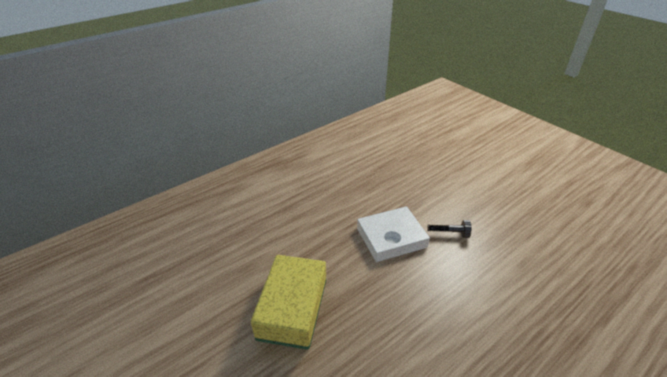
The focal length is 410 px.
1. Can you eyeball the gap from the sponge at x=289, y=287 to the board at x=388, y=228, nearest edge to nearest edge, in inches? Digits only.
2.7
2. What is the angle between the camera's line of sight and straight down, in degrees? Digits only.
50
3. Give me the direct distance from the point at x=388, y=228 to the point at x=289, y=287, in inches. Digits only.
6.3
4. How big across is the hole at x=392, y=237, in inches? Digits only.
0.9
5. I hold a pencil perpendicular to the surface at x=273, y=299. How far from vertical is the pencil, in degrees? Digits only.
0
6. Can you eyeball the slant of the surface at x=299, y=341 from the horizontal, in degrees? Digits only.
89
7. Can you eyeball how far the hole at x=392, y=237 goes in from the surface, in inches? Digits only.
0.4
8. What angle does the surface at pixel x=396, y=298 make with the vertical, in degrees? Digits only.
90
